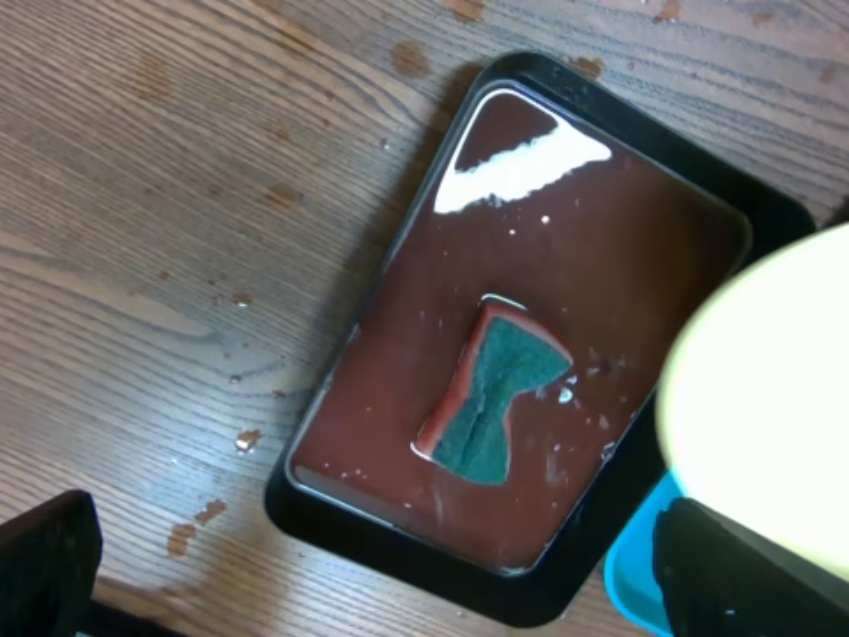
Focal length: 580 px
whats the distance gripper tips -> the sponge at pixel (515, 360)
(Unit: millimeters)
Answer: 218 millimeters.
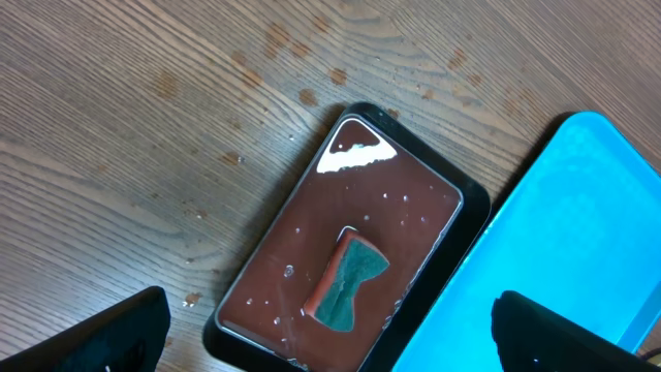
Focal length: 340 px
whats the distance gripper tips -> the sponge at pixel (356, 264)
(Unit: millimeters)
Answer: 257 millimeters.
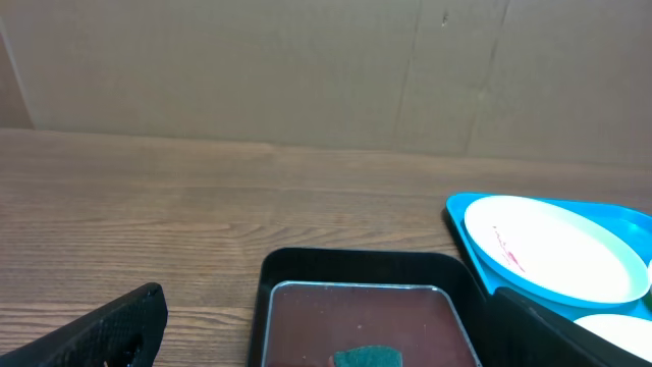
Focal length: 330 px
whats the distance gripper tips -> the white plate at pixel (626, 330)
(Unit: millimeters)
Answer: 332 millimeters.
